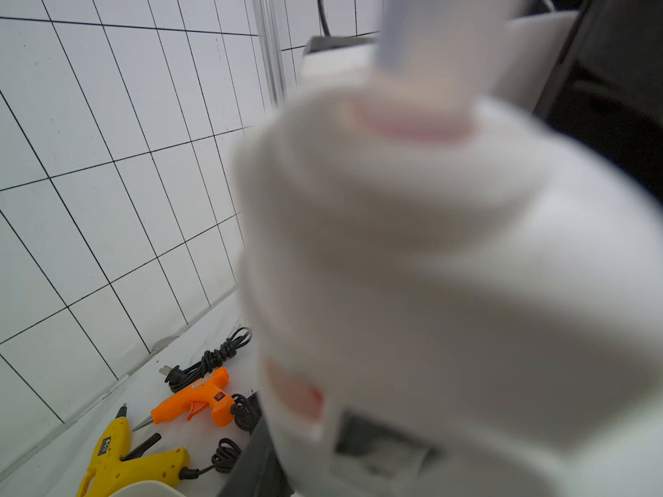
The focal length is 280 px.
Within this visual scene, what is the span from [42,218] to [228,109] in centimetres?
36.5

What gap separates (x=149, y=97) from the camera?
45.1cm

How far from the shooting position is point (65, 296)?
38.7cm

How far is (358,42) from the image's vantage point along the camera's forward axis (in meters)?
0.087

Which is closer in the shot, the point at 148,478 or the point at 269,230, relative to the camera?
the point at 269,230

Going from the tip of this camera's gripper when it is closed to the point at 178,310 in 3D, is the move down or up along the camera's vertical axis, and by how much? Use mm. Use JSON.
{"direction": "down", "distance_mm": 64}

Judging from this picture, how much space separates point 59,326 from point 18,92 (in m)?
0.282

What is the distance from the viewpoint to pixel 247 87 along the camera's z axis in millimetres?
614

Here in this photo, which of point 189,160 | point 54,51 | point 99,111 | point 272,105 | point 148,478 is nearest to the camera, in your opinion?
point 148,478

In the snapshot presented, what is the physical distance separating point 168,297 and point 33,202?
23.5 cm

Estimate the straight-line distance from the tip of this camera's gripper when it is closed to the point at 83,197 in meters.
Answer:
0.477

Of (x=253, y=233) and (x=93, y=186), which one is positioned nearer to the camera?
(x=253, y=233)

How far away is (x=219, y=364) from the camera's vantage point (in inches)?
17.02

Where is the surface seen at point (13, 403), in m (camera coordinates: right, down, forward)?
(-0.410, 0.186, 0.352)

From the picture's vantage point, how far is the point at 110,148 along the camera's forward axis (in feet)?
1.356

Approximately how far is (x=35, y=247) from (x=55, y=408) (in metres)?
0.218

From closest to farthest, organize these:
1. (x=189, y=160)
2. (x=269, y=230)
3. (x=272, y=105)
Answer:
(x=269, y=230) → (x=189, y=160) → (x=272, y=105)

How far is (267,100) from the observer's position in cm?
67.4

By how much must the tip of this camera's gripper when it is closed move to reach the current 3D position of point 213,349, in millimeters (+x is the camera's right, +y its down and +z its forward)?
(-199, 109, 372)

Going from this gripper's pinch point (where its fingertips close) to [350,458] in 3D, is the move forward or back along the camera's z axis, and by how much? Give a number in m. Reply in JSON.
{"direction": "back", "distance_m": 0.036}

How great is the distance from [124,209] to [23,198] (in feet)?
0.372

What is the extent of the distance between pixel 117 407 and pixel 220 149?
0.454 metres

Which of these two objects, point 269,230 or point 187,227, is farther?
point 187,227

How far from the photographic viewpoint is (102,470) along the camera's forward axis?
0.996ft

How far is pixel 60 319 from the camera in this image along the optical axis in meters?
0.386

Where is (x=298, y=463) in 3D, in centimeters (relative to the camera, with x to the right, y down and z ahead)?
(-0.8, 4.5, 6.3)

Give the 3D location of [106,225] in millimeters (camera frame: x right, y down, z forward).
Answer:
(-346, -33, 422)
